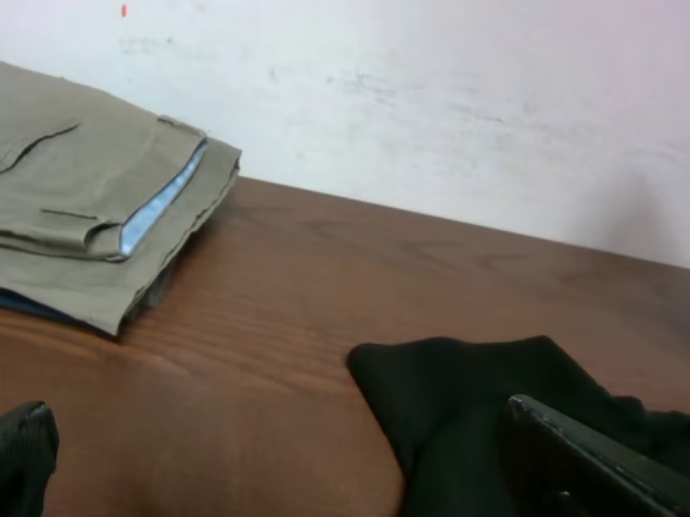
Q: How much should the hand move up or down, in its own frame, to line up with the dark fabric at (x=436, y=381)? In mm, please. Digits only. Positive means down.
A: 163
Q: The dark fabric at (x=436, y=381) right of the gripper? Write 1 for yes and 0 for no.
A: 1
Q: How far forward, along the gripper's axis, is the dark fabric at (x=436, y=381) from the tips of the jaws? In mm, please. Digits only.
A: 201
